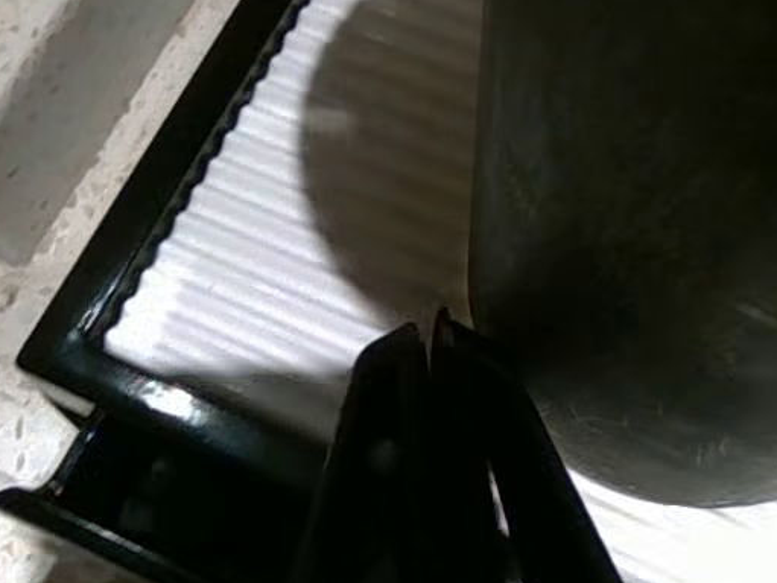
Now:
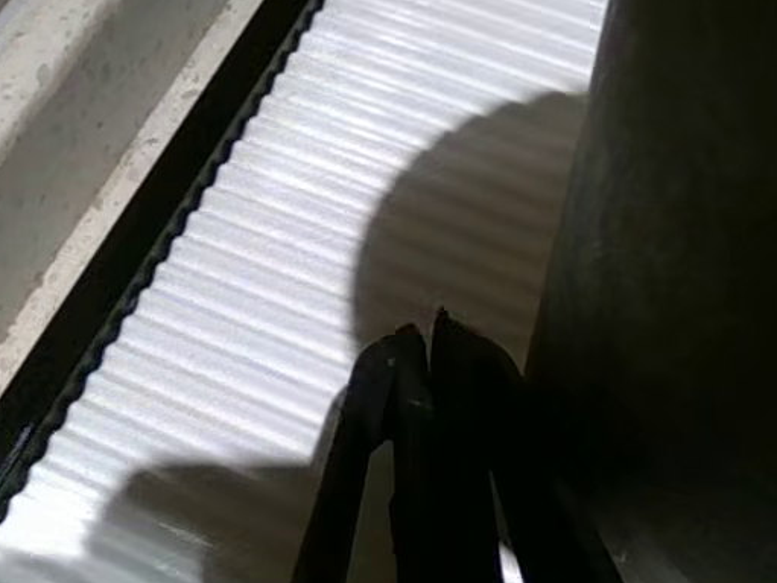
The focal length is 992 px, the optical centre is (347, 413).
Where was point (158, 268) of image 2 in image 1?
[271, 62]
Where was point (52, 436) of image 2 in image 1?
[176, 219]
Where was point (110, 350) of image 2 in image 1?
[228, 138]
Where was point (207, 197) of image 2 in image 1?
out of view
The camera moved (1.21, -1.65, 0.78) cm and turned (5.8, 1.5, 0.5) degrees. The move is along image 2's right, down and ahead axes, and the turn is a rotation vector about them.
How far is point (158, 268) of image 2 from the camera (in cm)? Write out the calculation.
In image 1: (271, 62)
Lens distortion: small
Corrected for the turn = (271, 62) rotated by (-5.8, -1.5, -0.5) degrees = (245, 172)
Parallax in y = 172 - 268 = -96 px
Pixels from centre = 172 - 413 = -241 px
Depth = (focal length × move down - pixels from centre × move ahead) / parallax = (992 × (-1.65) - (-241) × 0.78) / (-96) = (-1636.8 - (-187.98)) / (-96) = -1448.82 / (-96) = 15.1 cm
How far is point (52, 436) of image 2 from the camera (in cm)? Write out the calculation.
In image 1: (176, 219)
Lens distortion: small
Corrected for the turn = (176, 219) rotated by (-5.8, -1.5, -0.5) degrees = (151, 322)
Parallax in y = 322 - 436 = -114 px
Pixels from centre = 322 - 413 = -91 px
Depth = (focal length × move down - pixels from centre × move ahead) / parallax = (992 × (-1.65) - (-91) × 0.78) / (-114) = (-1636.8 - (-70.98)) / (-114) = -1565.82 / (-114) = 13.7 cm
